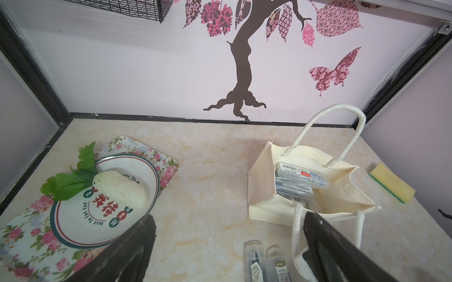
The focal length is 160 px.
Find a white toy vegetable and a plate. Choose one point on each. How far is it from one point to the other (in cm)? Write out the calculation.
White toy vegetable: at (123, 190), depth ≈ 33.1 cm
Plate: at (90, 219), depth ≈ 32.5 cm
Gap in the image plane ≈ 8.4 cm
Depth gap = 33.1 - 32.5 = 0.6 cm
Total distance = sqrt(gap in the image plane^2 + depth gap^2) = sqrt(8.4^2 + 0.6^2) = 8.4 cm
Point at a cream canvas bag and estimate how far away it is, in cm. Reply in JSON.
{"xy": [344, 203], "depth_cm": 35.6}
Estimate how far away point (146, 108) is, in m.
0.556
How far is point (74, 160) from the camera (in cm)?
40.8
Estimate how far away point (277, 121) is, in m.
0.695
